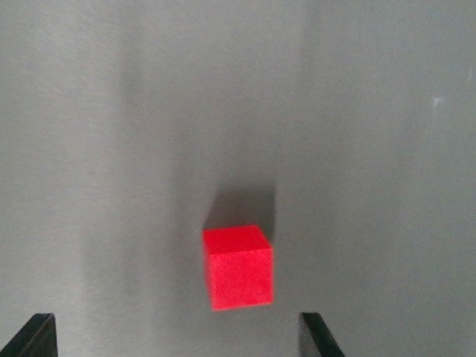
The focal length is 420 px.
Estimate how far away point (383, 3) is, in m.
0.231
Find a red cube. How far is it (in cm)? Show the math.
Location: (238, 250)
Edges: (234, 226), (243, 307)
Apparent span = √((243 - 234)² + (307 - 226)²) = 81 px
True span ≈ 4.8 cm
Distance from the camera = focal length × true span / apparent span = 420 × 4.8 / 81 = 24.9 cm
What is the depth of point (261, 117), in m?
0.242
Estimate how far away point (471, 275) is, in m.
0.293
